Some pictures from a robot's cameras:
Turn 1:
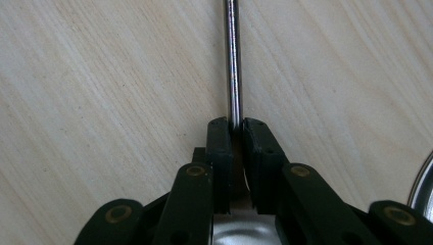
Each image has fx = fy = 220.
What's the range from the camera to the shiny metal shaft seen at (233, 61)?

91 millimetres.

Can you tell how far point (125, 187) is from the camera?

112 millimetres.

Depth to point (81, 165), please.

110 millimetres.

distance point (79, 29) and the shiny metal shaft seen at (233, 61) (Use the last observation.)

79 millimetres.

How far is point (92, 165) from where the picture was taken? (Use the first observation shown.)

110 millimetres.

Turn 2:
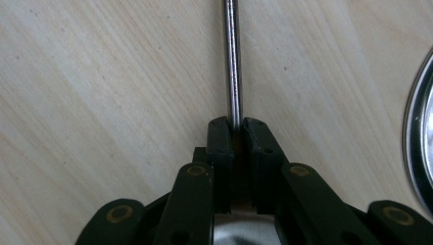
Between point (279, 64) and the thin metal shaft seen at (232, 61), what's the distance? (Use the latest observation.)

27 millimetres.

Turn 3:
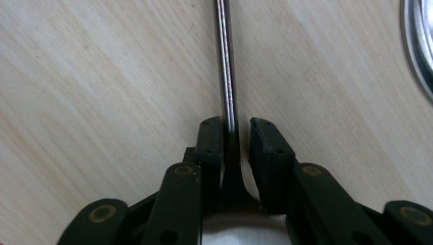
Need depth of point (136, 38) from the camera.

104 millimetres.

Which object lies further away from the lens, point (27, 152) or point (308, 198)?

Point (27, 152).

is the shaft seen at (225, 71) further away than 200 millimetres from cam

Nope.

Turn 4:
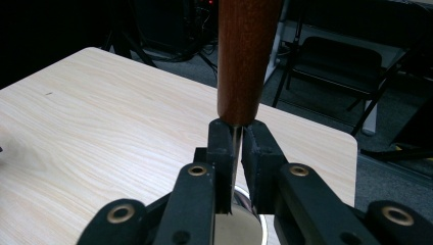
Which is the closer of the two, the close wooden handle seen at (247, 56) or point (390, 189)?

The close wooden handle seen at (247, 56).

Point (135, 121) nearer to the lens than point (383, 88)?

Yep.

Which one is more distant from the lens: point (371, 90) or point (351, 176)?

Point (371, 90).

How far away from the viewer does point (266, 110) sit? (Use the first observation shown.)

115 millimetres.

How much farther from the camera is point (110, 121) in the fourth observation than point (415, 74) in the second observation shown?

368 millimetres.

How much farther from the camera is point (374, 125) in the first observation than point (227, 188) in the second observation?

43 millimetres.

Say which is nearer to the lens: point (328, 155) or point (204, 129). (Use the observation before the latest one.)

Point (204, 129).

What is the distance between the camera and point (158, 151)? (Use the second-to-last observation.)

113 millimetres.

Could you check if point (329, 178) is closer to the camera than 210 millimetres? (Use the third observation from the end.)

Yep.

